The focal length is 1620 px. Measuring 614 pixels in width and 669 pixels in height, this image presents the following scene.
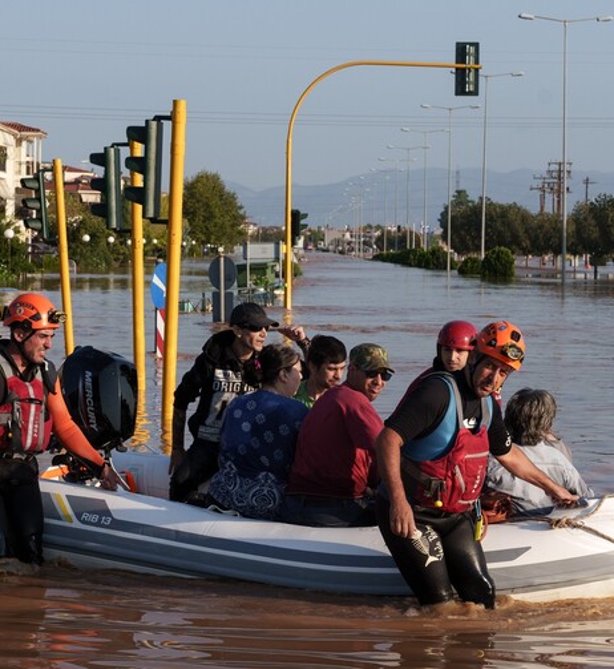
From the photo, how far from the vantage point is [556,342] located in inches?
1234

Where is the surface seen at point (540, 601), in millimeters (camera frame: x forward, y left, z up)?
(8224, -1185, -1357)

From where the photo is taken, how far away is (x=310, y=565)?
826cm

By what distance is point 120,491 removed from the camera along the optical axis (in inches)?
353

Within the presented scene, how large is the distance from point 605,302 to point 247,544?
4363 centimetres

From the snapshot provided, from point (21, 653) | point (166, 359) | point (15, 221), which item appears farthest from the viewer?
point (15, 221)

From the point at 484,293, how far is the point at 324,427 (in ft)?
169

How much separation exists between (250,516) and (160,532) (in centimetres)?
51

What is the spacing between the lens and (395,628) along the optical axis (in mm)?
7658

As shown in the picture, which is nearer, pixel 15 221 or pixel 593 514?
pixel 593 514

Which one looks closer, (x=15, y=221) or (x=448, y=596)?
(x=448, y=596)

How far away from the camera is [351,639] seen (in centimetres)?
748

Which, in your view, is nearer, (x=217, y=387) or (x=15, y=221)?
(x=217, y=387)

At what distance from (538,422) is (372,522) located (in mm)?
1044

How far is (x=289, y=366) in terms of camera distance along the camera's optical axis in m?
8.33

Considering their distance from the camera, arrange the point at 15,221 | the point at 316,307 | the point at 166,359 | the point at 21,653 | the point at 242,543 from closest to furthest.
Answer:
the point at 21,653 → the point at 242,543 → the point at 166,359 → the point at 316,307 → the point at 15,221

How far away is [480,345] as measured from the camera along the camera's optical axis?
7015 millimetres

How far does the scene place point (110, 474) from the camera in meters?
9.16

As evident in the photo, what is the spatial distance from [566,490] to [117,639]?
105 inches

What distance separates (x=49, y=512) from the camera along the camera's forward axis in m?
9.01

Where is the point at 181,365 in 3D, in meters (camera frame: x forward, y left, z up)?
(24.18, 1.87, -0.45)

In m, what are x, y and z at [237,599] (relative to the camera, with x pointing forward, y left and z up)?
(8.29, 0.35, -1.35)

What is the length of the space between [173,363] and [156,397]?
538 centimetres
